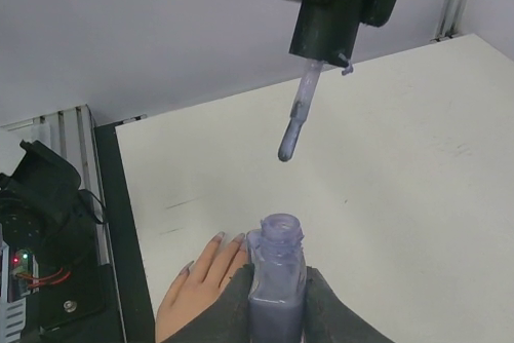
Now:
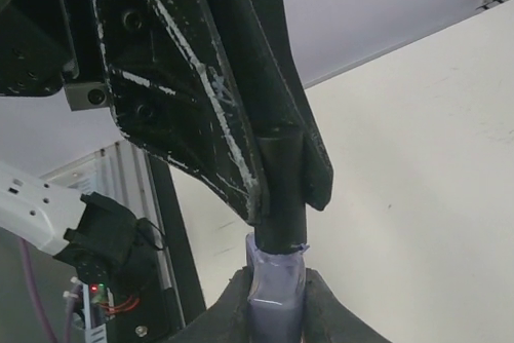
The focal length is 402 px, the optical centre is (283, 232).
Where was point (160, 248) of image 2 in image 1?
[100, 221]
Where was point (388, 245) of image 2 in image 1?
[343, 238]
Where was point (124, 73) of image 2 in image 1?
moved
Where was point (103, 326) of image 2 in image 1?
[22, 299]
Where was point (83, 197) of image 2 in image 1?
[23, 143]
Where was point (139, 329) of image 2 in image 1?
[67, 304]
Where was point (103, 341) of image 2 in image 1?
[21, 316]
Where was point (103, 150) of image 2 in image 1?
[43, 117]
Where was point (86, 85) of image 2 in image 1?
moved
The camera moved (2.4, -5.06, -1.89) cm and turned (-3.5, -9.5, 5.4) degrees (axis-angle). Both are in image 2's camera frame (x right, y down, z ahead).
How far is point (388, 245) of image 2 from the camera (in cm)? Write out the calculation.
In image 1: (343, 238)
Lens distortion: small
With the camera's turn undone = (343, 238) rotated by (3.5, 9.5, -5.4) degrees = (413, 204)
Parallax in y = 204 - 245 = -41 px
Pixels from centre = 204 - 232 = -28 px
Depth = (focal length * move down - pixels from centre * move ahead) / parallax = (402 * (-5.06) - (-28) * (-1.89)) / (-41) = (-2034.12 - 52.92) / (-41) = -2087.04 / (-41) = 50.9 cm
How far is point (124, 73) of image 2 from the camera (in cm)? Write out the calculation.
In image 1: it moved, so can't triangulate
Depth ~ 13.7 cm
